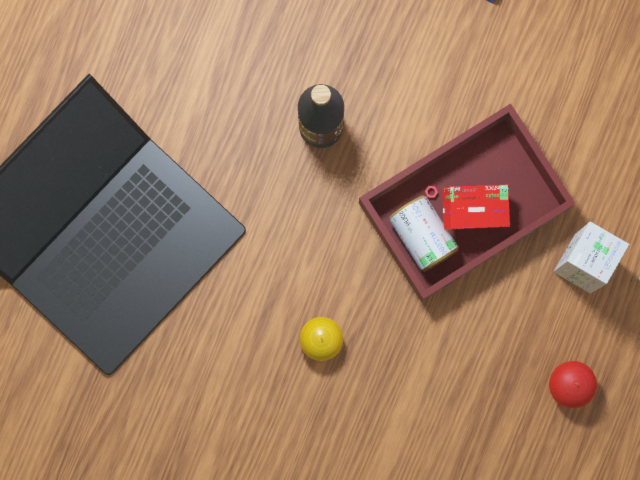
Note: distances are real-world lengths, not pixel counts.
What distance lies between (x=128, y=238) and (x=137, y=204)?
2.36 inches

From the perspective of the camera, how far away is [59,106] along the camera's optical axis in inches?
121.90

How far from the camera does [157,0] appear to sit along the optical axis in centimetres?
330.8

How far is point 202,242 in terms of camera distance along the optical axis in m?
3.250

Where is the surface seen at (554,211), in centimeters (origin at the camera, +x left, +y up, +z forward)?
(-39.1, 4.7, 319.1)

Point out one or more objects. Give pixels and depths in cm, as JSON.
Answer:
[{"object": "laptop", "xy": [104, 226], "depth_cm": 325.2}, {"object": "bottle", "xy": [321, 115], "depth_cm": 305.6}]

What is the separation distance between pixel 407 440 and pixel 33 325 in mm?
662

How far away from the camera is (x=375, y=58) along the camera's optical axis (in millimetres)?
3296

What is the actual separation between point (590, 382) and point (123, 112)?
0.896 meters

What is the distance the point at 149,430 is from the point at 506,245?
2.216 feet

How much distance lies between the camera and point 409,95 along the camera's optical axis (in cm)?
328.9

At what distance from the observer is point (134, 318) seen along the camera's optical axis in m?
3.237

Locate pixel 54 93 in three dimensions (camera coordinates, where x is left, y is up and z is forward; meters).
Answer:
(0.456, 0.252, 3.290)

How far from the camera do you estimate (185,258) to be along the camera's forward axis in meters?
3.247

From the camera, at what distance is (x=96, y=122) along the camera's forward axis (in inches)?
124.59
